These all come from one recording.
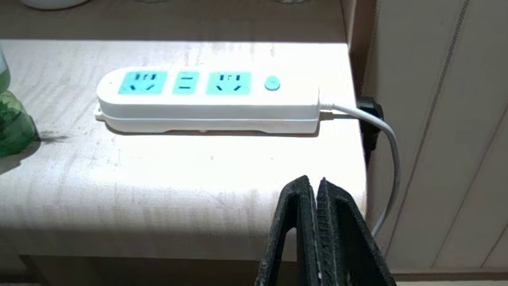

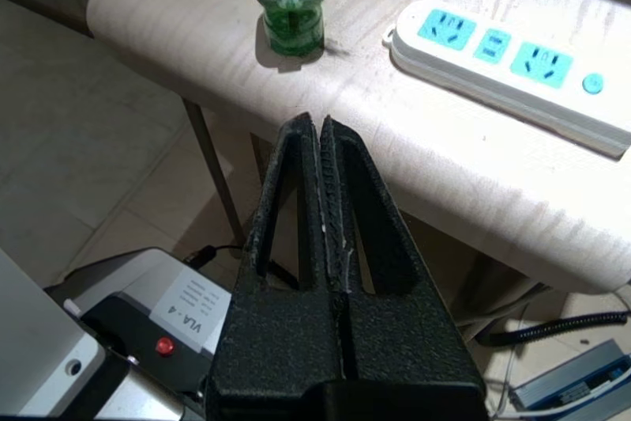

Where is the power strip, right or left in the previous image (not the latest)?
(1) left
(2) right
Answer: 1
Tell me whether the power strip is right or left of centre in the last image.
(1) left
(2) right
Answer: 2
